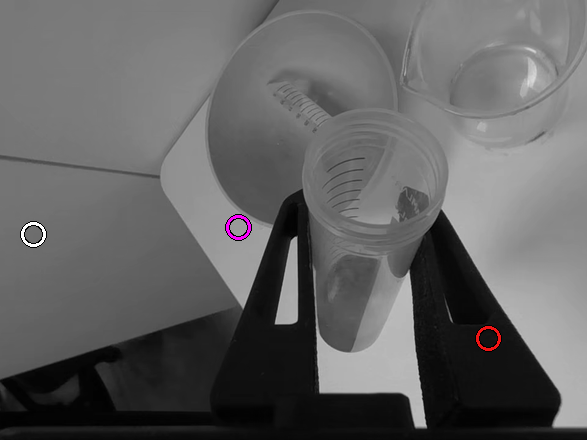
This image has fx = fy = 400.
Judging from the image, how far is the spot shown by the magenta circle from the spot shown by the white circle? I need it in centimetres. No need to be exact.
approx. 19 centimetres
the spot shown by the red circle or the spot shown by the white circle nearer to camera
the spot shown by the red circle
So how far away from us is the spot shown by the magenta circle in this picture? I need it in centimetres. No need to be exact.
approx. 40 centimetres
